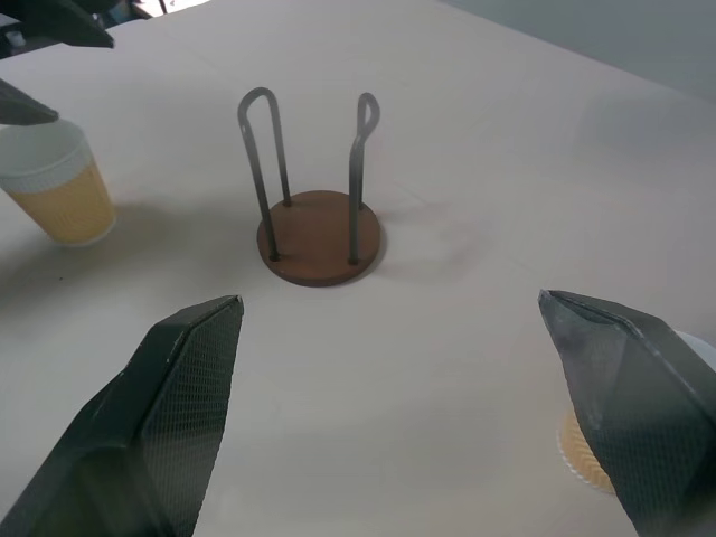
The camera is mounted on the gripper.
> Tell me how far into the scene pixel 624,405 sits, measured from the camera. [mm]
about 72 mm
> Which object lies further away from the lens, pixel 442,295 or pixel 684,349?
pixel 442,295
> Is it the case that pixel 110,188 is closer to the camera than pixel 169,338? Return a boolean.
false
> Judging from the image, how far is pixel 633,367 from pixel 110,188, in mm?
about 450 mm
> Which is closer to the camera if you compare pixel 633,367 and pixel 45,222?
pixel 633,367
